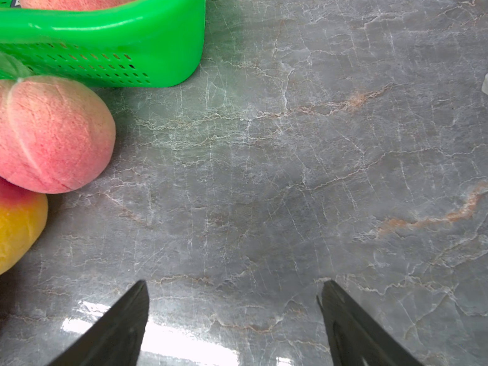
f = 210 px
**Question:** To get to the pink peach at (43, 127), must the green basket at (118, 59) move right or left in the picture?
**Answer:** left

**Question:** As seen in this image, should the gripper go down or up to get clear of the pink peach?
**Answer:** down

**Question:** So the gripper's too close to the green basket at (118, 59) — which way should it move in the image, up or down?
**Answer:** down

